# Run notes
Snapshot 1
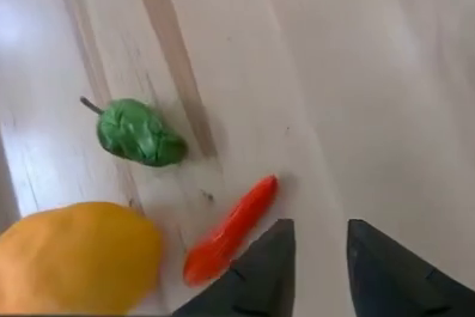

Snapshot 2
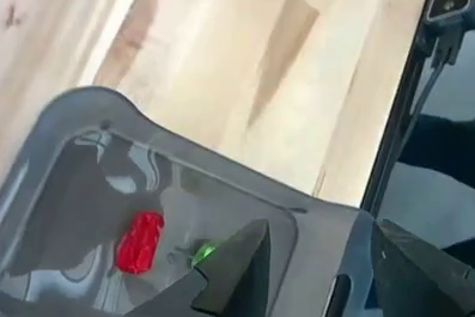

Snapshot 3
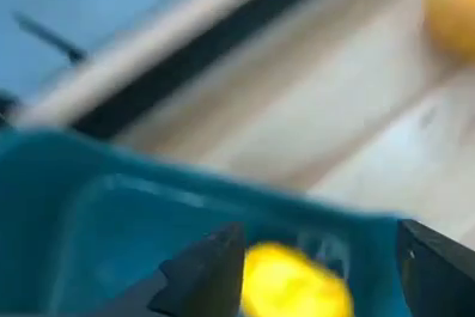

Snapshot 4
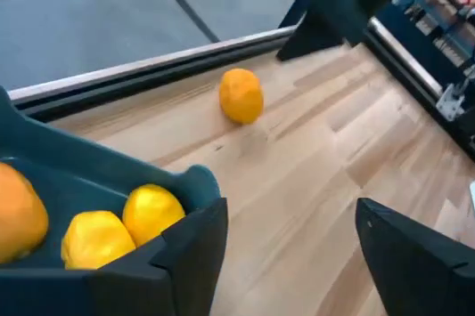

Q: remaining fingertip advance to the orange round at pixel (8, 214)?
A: The axial distance from the jaws to the orange round at pixel (8, 214) is 70 mm.
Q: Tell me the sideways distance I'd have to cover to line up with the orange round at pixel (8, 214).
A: Measured sideways from the fingers, the position of the orange round at pixel (8, 214) is 184 mm left.
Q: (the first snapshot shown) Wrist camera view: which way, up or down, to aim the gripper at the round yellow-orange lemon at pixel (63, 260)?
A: To line up on the round yellow-orange lemon at pixel (63, 260), the camera view shows the gripper should go down.
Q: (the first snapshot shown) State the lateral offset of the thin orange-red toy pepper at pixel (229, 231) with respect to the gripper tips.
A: The left/right gap between the gripper fingers and the thin orange-red toy pepper at pixel (229, 231) measures 35 mm left.
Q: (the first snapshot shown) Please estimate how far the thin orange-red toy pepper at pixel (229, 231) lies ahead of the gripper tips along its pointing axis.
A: The approach-axis offset between the TCP and the thin orange-red toy pepper at pixel (229, 231) is 42 mm.
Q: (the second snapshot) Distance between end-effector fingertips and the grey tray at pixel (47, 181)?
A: The distance separating the grey tray at pixel (47, 181) from the fingertips is 192 mm.
